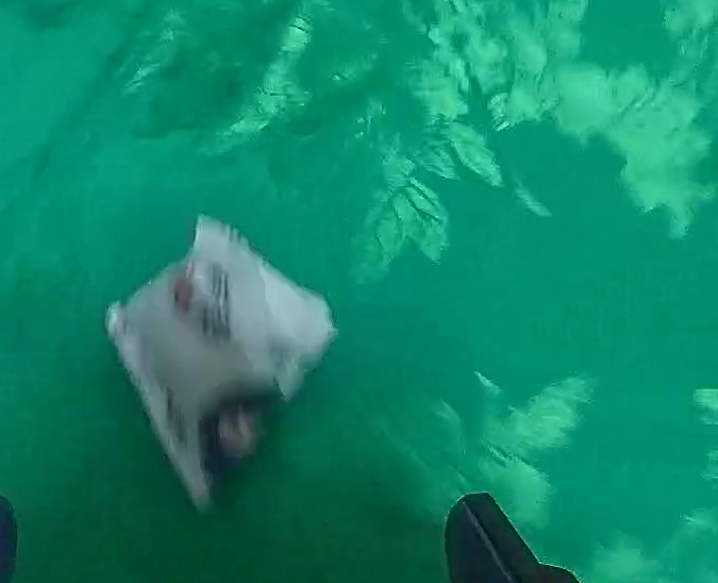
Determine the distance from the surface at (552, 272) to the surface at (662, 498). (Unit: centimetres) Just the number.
7.1

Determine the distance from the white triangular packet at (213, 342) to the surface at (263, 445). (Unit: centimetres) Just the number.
2.8

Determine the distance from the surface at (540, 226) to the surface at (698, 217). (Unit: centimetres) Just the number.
6.3

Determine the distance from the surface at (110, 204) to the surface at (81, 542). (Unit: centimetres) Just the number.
10.0

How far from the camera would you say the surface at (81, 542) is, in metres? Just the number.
0.137

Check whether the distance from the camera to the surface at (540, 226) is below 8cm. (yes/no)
No.

